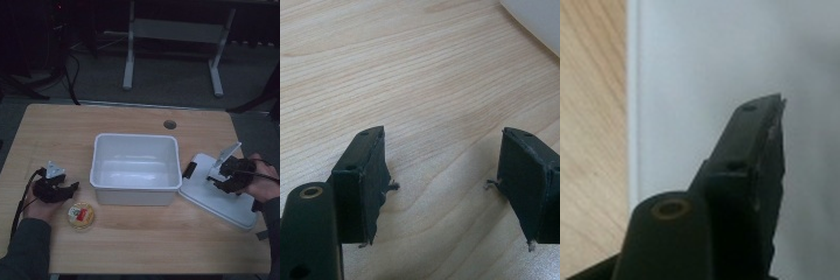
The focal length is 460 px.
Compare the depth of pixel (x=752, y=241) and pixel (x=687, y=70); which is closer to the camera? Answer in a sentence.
Comparing pixel (x=752, y=241) with pixel (x=687, y=70), the nearer to the camera is pixel (x=752, y=241).
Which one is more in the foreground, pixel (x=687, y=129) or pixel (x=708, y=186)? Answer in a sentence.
Pixel (x=687, y=129) and pixel (x=708, y=186) differ in depth, and the closer of them is pixel (x=708, y=186).
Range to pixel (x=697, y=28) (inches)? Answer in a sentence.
The range from the camera to pixel (x=697, y=28) is 6.3in.
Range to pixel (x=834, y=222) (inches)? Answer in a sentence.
Pixel (x=834, y=222) appears at a camera distance of 6.4in.
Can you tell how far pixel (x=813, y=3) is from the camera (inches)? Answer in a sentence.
The z-distance from the camera to pixel (x=813, y=3) is 6.2in.
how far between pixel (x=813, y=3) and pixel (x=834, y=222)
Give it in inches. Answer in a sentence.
Pixel (x=813, y=3) and pixel (x=834, y=222) are 3.2in apart.
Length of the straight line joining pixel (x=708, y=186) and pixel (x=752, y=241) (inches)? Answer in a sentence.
A string stretched from pixel (x=708, y=186) to pixel (x=752, y=241) would measure 0.5in.
